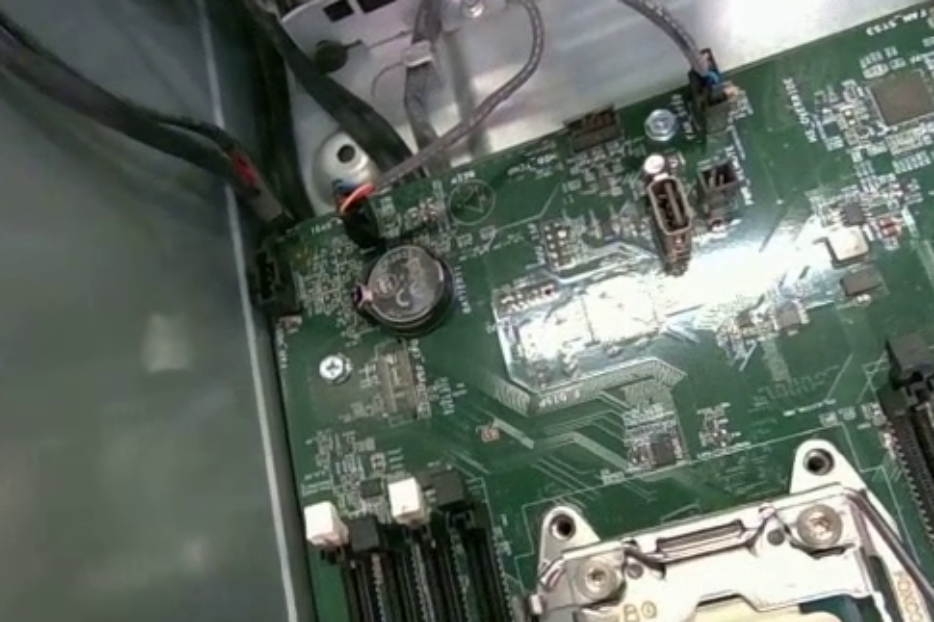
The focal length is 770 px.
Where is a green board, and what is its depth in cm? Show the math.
Location: (622, 389)
Edge pixels: (648, 101), (778, 492)
Apparent size = sqrt((778 - 648)**2 + (492 - 101)**2) = 412 px
Physical size ~ 9.8 cm
Distance = focal length * physical size / apparent size = 770 * 9.8 / 412 = 18.3 cm
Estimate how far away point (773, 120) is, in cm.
17.8
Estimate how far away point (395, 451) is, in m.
0.185
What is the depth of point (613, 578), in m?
0.159
